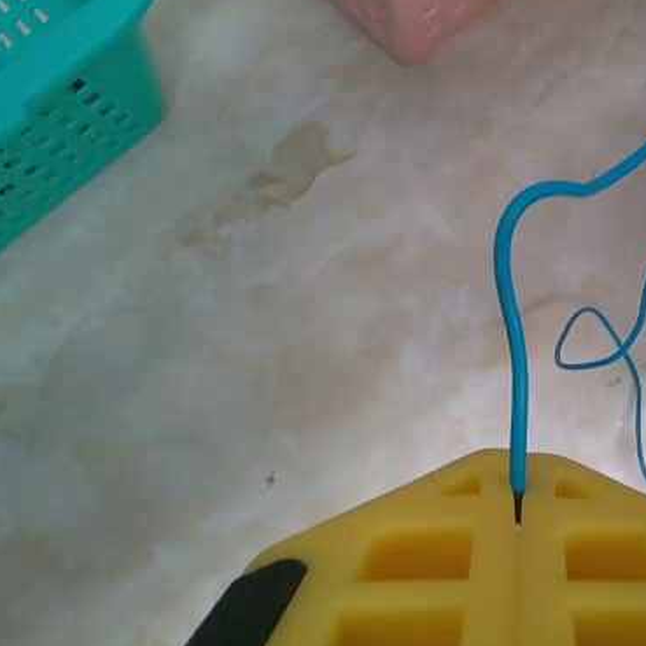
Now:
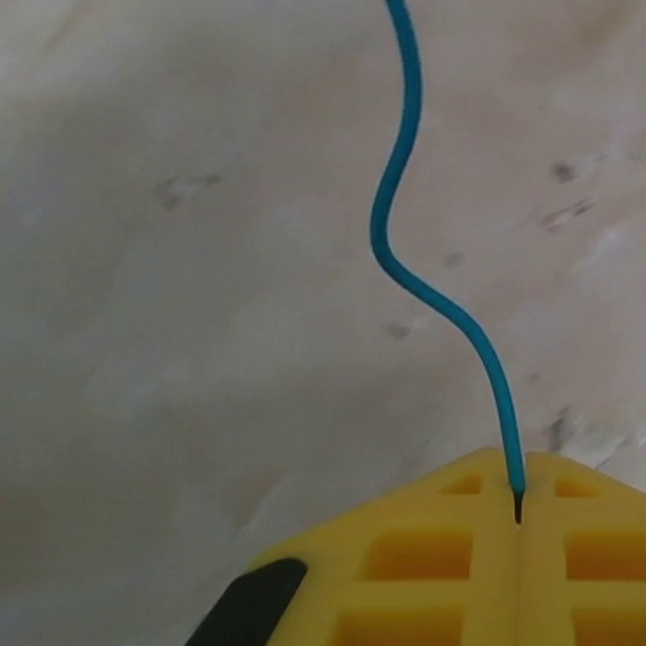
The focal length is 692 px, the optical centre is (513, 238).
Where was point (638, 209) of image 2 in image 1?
out of view
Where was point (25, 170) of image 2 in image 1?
[524, 160]
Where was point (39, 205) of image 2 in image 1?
[531, 177]
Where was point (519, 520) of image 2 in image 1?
on the gripper
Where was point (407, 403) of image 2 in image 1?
out of view
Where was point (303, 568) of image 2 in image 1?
on the gripper
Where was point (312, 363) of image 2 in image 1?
out of view
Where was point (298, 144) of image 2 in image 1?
out of view
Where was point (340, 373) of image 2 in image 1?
out of view
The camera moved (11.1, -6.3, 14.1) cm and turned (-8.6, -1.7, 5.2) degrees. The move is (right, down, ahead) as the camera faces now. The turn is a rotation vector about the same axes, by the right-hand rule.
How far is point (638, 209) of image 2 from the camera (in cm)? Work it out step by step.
In image 1: out of view, so can't triangulate
Depth by eye ≈ 14.2 cm
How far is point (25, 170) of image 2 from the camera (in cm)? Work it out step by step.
In image 1: (524, 160)
Lens distortion: too large to triangulate
Depth by eye ≈ 14.3 cm
